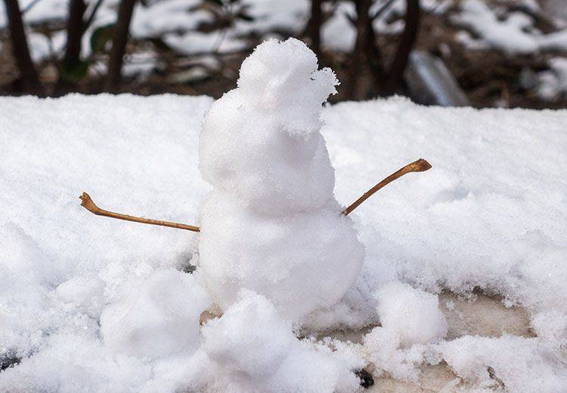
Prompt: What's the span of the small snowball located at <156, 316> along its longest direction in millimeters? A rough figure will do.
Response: Judging from the image, the small snowball located at <156, 316> is about 65 mm long.

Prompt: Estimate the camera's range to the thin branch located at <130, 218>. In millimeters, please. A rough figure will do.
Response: The thin branch located at <130, 218> appears at a camera distance of 597 mm.

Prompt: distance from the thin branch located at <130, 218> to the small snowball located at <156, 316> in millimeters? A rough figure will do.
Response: The distance separating the thin branch located at <130, 218> and the small snowball located at <156, 316> is roughly 74 mm.

